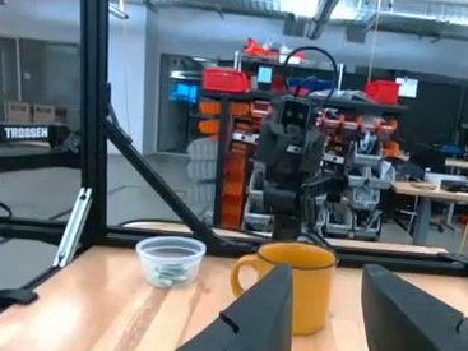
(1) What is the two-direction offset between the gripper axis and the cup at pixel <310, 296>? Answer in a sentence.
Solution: It's 2.0 cm to the right and 22.2 cm down in the gripper's frame.
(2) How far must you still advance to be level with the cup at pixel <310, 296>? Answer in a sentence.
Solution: Measured along the approach axis, the fingertips are short of the cup at pixel <310, 296> by 34.2 cm.
